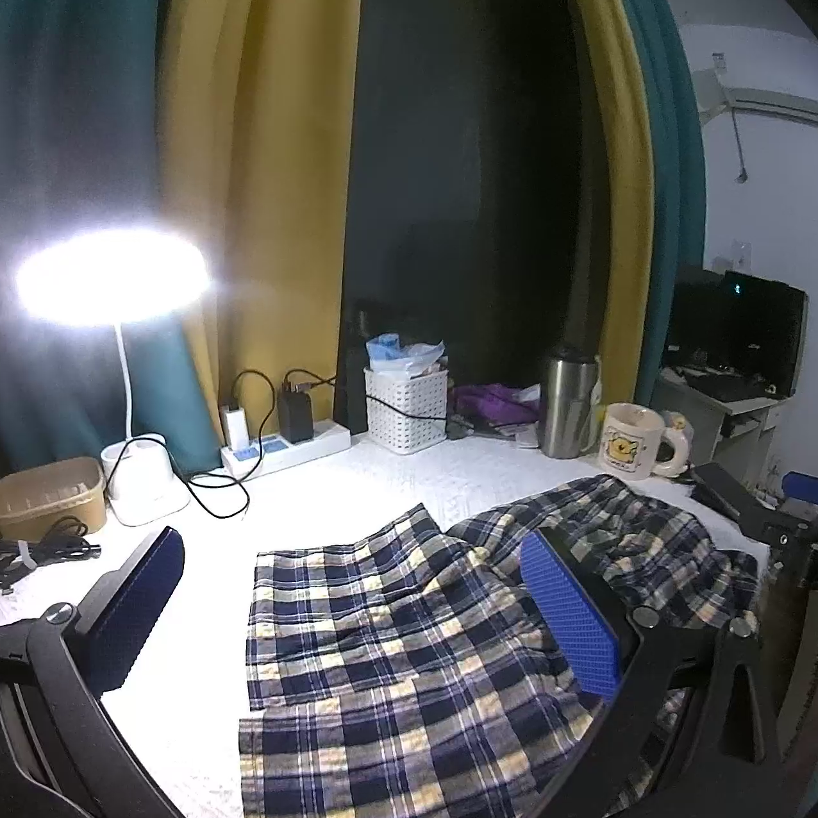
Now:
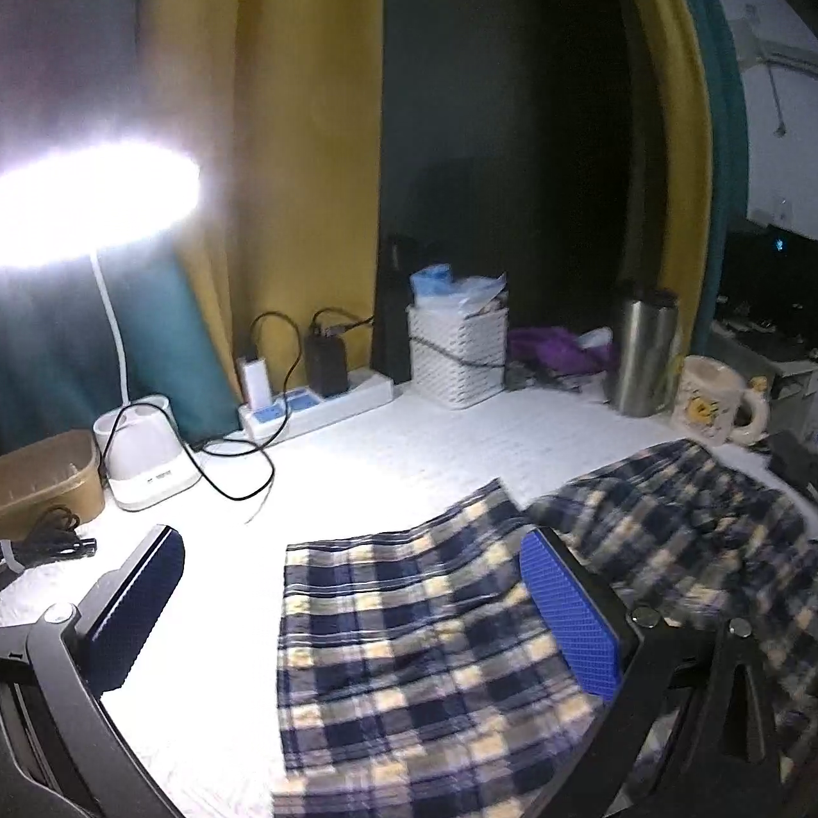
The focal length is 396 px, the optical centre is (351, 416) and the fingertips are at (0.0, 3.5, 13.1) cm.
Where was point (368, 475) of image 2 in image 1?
[325, 504]
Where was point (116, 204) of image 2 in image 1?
[137, 283]
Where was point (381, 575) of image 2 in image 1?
[330, 575]
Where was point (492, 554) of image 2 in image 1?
[413, 558]
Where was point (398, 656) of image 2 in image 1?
[339, 630]
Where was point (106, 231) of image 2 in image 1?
[124, 303]
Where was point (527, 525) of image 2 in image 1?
[439, 536]
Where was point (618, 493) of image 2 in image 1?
[525, 516]
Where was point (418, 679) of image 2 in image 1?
[354, 647]
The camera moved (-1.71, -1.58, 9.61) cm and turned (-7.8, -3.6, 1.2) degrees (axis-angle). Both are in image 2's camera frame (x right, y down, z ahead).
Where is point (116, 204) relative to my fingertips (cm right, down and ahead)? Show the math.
Match in image 1: (137, 283)
Lens distortion: too large to triangulate
Depth ≈ 20.2 cm
Right of the camera ≈ -15.7 cm
Down from the camera ≈ -14.2 cm
Offset = (right, down, depth) − fingertips = (-15.7, -14.2, 20.2) − (0.0, 3.5, 13.1) = (-15.7, -17.7, 7.1) cm
Is that point where the fingertips would close? no
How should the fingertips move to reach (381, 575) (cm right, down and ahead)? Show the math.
Match in image 1: (330, 575)
Lens distortion: small
With the camera's turn undone = (330, 575) rotated by (7.8, 3.6, -1.2) degrees = (358, 515)
Disparity in y = 515 − 575 = -60 px
Pixels from centre = 515 − 416 = 99 px
Depth = (focal length × move down − pixels from centre × move ahead) ÷ disparity = (396 × (-1.58) − 99 × 9.61) ÷ (-60) = (-625.68 − 951.39) ÷ (-60) = -1577.07 ÷ (-60) = 26.3 cm
Right of the camera ≈ 2.2 cm
Down from the camera ≈ 11.2 cm
Offset = (right, down, depth) − fingertips = (2.2, 11.2, 26.3) − (0.0, 3.5, 13.1) = (2.2, 7.7, 13.2) cm
Is that point where the fingertips would close? no
